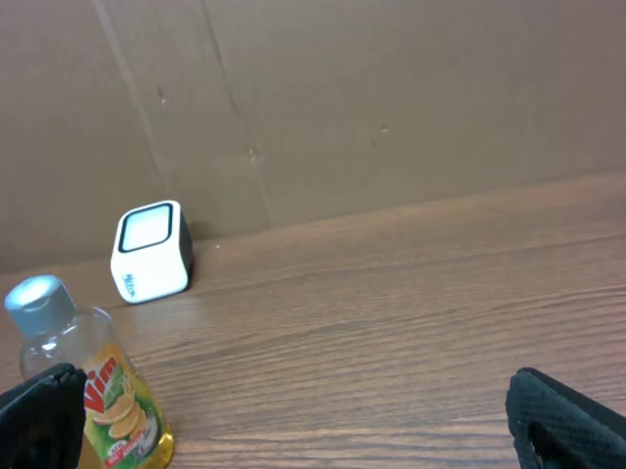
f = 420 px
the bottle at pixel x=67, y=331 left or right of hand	left
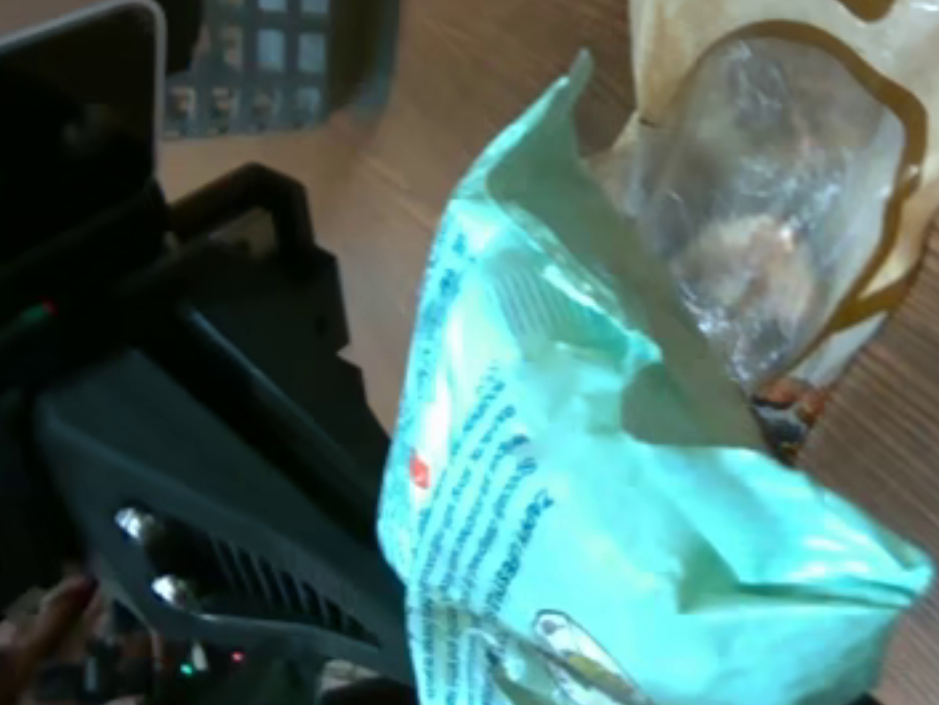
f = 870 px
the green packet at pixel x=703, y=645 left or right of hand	right
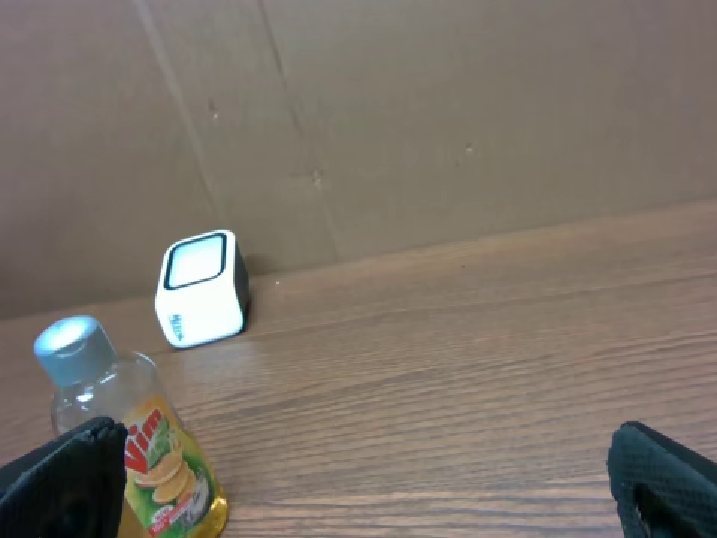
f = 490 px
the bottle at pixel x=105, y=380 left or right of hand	left
